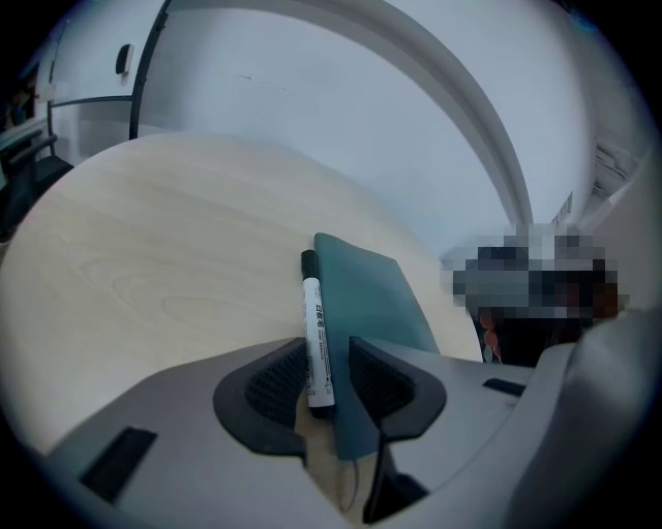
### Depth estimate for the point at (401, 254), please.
37.3 centimeters.

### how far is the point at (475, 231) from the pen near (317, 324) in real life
160.6 centimeters.

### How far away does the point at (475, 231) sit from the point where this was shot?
106.3 centimeters.

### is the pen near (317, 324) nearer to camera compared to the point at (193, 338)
No.

